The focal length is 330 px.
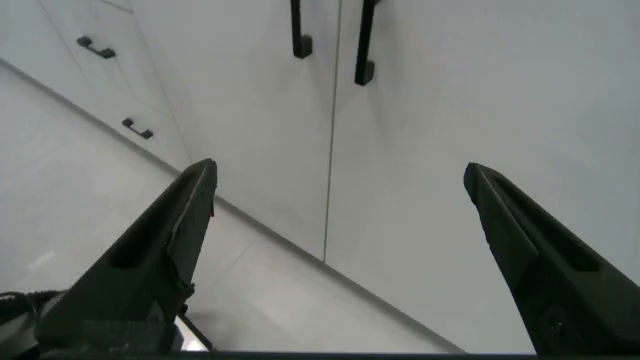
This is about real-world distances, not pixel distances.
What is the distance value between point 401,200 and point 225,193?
0.490 metres

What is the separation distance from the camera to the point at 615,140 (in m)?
0.263

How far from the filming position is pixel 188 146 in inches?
29.77

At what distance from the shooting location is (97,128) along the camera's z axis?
116.7 cm

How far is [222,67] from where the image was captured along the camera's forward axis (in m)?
0.498

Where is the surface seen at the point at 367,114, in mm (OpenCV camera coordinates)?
(60, -76, 394)

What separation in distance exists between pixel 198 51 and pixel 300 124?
0.663 ft

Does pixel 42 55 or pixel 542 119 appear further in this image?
pixel 42 55

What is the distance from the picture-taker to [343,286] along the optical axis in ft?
2.635

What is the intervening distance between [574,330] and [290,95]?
1.369 ft

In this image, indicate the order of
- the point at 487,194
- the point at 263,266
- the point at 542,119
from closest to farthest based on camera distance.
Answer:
the point at 487,194 → the point at 542,119 → the point at 263,266

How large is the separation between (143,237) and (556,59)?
0.303 meters

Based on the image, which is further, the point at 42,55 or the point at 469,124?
the point at 42,55

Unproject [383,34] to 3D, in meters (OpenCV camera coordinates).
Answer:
(0.064, -0.139, 0.320)

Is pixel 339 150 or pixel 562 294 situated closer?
pixel 562 294

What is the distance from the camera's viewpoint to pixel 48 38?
2.799ft

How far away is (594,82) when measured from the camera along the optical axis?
24.7cm

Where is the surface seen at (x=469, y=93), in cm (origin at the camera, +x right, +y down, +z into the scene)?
(14.2, -7.9, 30.7)

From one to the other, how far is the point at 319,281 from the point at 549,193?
1.942ft

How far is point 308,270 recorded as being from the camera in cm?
83.1

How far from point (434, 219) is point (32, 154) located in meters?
1.286

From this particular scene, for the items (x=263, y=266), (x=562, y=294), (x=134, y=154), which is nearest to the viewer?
(x=562, y=294)

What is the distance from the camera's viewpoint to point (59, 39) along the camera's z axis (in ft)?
2.676
